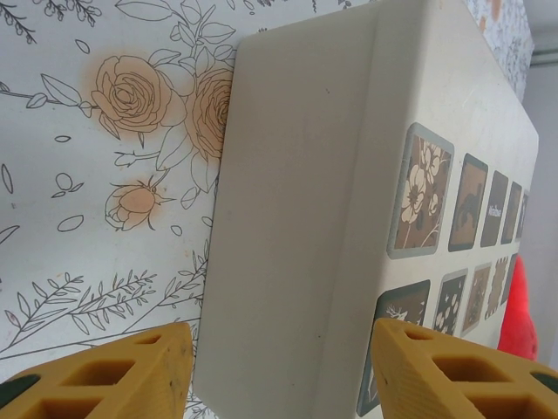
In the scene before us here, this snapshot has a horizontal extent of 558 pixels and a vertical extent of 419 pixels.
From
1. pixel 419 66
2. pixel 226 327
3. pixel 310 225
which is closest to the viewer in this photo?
pixel 419 66

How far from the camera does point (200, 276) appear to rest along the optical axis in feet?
0.51

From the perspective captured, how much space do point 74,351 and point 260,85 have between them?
120 mm

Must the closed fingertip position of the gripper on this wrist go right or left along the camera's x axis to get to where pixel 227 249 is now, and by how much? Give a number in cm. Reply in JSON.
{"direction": "left", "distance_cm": 2.2}

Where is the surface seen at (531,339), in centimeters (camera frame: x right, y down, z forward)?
(34.3, 17.3, 45.5)

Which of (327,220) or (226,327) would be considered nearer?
(327,220)

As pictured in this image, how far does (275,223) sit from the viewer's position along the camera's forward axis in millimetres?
127

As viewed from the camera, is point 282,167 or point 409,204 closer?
point 409,204

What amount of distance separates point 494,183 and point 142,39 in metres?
0.17

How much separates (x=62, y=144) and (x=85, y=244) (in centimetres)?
3.4

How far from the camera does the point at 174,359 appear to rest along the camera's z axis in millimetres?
80

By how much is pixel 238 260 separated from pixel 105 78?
8.1 cm

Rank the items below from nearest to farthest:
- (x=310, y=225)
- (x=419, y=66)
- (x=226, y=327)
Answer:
1. (x=419, y=66)
2. (x=310, y=225)
3. (x=226, y=327)

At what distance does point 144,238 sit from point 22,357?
53mm

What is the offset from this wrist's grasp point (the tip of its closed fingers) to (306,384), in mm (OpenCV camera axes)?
(9, 24, 21)

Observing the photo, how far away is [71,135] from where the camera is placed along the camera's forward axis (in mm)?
110

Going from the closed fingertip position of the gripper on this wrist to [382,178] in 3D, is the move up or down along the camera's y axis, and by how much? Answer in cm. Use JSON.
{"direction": "up", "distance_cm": 4.4}

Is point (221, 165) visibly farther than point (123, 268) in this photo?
Yes

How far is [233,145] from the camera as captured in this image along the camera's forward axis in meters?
0.15

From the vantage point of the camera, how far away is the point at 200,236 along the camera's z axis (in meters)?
0.15

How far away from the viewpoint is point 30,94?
0.10 meters

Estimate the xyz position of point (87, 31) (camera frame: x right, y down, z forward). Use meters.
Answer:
(-0.060, -0.057, 0.109)

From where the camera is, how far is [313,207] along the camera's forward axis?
4.53 inches

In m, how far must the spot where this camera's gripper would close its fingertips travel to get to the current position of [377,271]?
0.03

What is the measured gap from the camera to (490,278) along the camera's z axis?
8.11 inches

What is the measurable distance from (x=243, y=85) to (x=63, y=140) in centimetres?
7.1

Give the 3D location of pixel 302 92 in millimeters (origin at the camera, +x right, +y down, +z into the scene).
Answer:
(9, -41, 120)
